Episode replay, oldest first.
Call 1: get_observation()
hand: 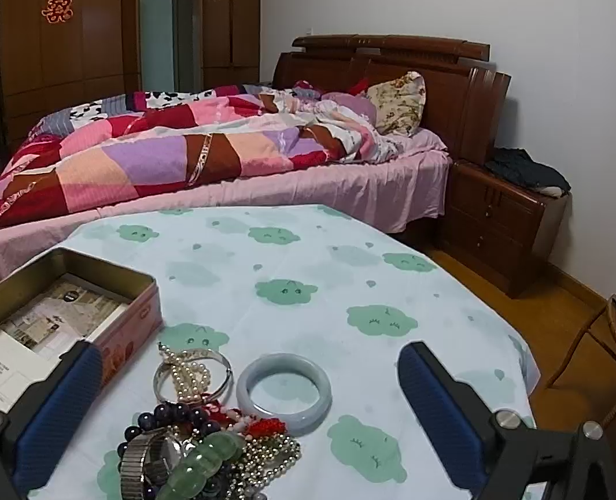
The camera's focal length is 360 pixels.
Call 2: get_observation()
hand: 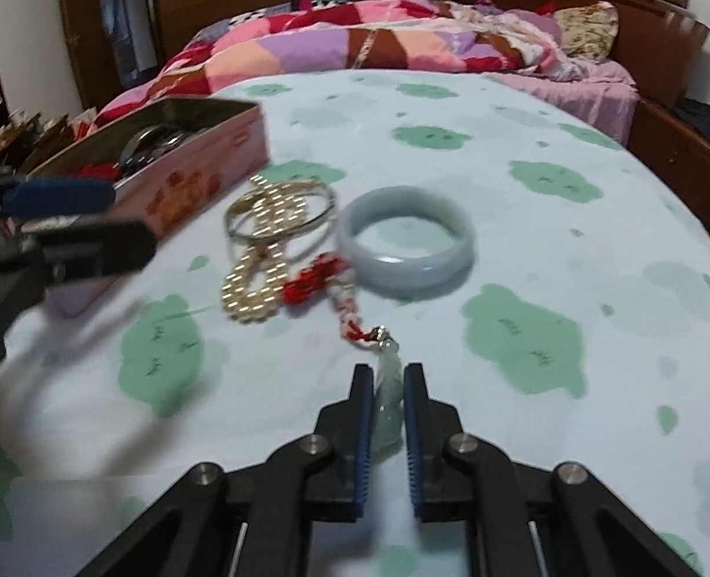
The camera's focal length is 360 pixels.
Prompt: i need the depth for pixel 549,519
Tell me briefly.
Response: Its depth is about 6 cm.

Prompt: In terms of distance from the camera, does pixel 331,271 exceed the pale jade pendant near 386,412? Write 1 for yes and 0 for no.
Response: 1

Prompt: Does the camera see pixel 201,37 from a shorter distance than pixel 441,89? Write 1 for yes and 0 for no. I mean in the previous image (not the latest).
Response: 0

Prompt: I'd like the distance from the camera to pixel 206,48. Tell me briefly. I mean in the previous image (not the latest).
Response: Approximately 299 cm.

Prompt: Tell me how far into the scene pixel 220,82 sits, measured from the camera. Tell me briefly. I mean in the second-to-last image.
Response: The camera is 325 cm from pixel 220,82.

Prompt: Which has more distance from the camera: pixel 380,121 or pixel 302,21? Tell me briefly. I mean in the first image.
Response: pixel 302,21

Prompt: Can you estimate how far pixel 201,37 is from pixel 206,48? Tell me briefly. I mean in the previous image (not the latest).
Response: It comes to 13 cm.

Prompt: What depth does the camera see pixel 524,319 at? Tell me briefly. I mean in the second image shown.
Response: Maybe 14 cm.

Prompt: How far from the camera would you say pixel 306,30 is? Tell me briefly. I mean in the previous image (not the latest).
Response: Pixel 306,30 sits about 271 cm away.

